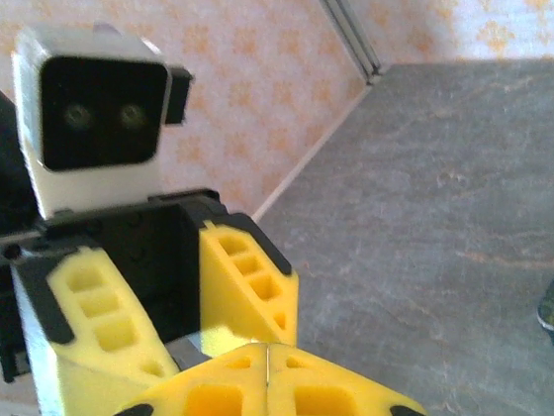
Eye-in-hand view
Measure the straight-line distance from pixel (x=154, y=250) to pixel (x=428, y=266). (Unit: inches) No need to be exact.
Somewhere around 15 inches.
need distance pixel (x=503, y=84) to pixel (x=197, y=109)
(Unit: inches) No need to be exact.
The distance is about 20 inches.
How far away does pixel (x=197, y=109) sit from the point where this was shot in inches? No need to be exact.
Pixel (x=197, y=109) sits about 28 inches away.
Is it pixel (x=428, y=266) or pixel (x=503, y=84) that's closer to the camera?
The nearer one is pixel (x=428, y=266).
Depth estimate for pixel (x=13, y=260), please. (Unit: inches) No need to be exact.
Around 5 inches.
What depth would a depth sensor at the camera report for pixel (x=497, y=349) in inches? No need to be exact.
It's roughly 14 inches from the lens.
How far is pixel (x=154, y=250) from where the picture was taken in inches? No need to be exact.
Its depth is about 6 inches.
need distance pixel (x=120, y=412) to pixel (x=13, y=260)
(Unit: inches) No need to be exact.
4 inches or so.
